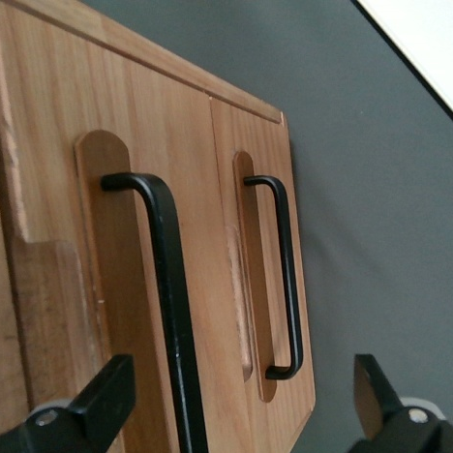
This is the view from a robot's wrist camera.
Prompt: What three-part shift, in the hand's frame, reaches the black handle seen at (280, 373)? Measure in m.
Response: 0.022 right; 0.081 down; 0.142 forward

